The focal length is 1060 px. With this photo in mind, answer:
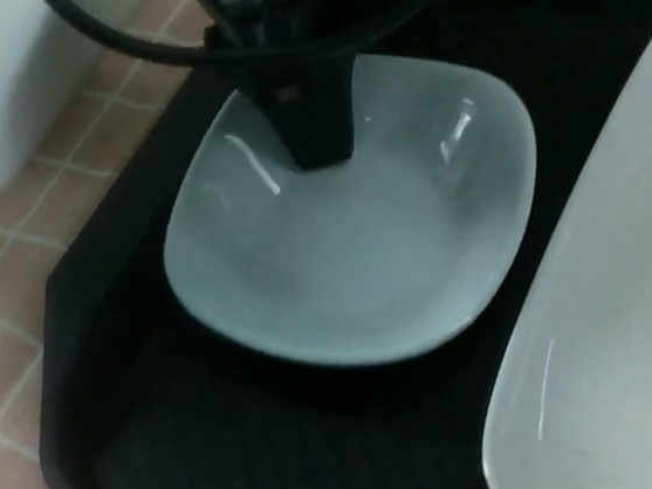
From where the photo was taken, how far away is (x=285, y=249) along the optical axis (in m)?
0.404

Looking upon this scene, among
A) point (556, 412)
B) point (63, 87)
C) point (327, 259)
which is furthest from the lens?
point (63, 87)

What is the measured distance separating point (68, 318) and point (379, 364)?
4.50 inches

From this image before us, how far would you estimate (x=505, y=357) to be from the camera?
346mm

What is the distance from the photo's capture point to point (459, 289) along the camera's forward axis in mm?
369

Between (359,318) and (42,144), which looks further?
(42,144)

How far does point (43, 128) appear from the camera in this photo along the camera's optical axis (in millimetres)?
464

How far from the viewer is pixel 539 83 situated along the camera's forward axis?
436 millimetres

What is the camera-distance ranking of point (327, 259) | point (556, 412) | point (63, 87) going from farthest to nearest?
point (63, 87) > point (327, 259) > point (556, 412)

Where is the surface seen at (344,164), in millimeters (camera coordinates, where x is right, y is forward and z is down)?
(7, 423, -31)

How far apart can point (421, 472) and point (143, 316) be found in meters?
0.120

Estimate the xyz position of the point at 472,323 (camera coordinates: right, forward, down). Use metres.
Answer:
(0.051, 0.378, 0.028)

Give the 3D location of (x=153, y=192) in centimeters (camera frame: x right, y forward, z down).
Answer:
(-6.6, 40.3, -2.0)

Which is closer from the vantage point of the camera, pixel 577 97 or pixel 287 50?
pixel 287 50

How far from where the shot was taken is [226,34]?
0.361 m

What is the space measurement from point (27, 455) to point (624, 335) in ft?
0.704

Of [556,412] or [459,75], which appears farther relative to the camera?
[459,75]

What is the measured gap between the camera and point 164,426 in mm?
377

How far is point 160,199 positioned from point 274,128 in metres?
0.051

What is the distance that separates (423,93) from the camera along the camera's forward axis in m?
0.424

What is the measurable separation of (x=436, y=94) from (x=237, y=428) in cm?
15.2

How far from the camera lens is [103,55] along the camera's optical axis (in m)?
0.489

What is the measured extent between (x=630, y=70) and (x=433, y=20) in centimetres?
8.5
